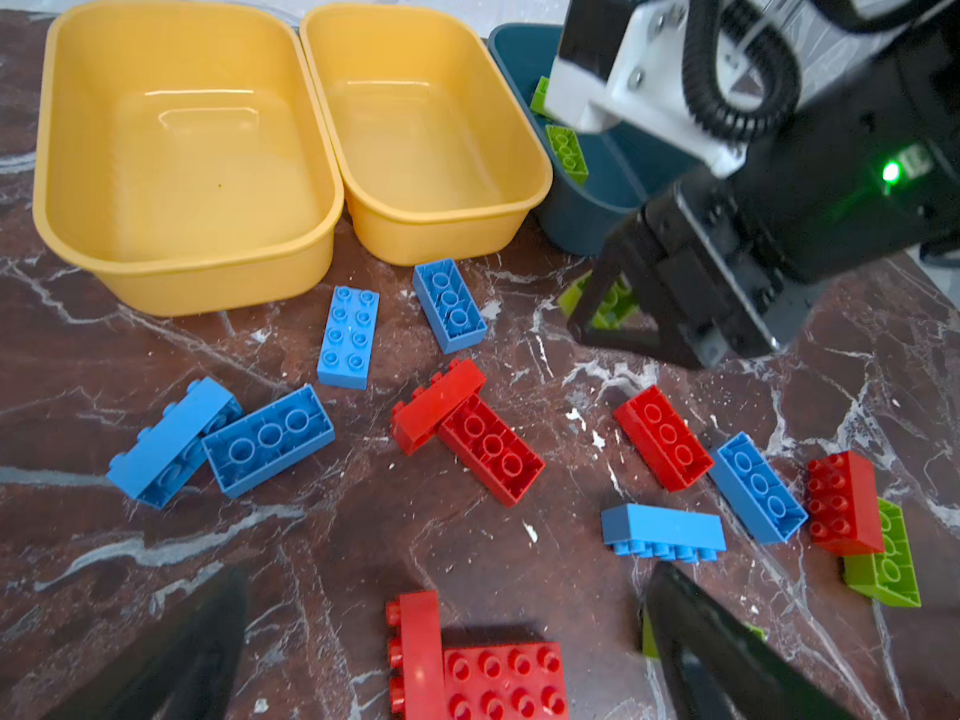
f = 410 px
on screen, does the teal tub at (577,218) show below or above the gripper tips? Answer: The teal tub at (577,218) appears above the gripper tips in the image.
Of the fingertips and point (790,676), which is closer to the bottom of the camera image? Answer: Point (790,676) is nearer the bottom of the camera image than the fingertips.
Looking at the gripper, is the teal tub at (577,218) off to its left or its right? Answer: Going by the photo, right.
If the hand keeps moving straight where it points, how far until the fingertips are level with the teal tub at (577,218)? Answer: Something like 28.0 centimetres.
